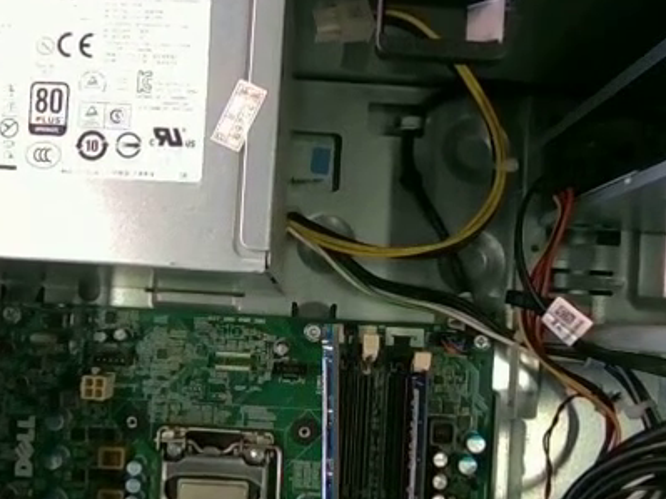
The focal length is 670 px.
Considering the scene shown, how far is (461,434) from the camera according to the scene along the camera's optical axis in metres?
0.281

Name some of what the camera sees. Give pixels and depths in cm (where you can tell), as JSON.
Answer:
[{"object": "silver power supply", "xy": [15, 82], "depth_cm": 14.7}, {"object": "stick", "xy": [329, 431]}]

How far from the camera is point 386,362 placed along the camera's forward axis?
0.278 meters

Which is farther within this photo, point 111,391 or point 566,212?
point 111,391

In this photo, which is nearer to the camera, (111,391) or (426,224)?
(111,391)

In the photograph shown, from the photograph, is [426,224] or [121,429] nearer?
[121,429]

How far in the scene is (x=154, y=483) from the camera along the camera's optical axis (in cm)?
27.2

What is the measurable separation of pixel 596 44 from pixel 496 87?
6.9 centimetres

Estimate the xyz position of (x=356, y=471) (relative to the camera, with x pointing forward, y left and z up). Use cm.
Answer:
(27.3, -1.0, -9.3)

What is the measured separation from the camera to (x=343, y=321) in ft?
0.938

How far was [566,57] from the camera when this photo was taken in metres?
0.251

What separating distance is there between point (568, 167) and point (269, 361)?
0.145 meters

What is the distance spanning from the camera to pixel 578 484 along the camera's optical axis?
23.1 centimetres

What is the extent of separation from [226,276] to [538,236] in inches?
7.17

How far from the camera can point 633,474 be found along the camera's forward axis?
22.0 cm

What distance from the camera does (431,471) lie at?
0.901 ft

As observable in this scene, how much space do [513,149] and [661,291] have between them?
9.1 centimetres

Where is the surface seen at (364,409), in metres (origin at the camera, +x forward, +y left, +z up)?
(0.276, -0.013, -0.067)
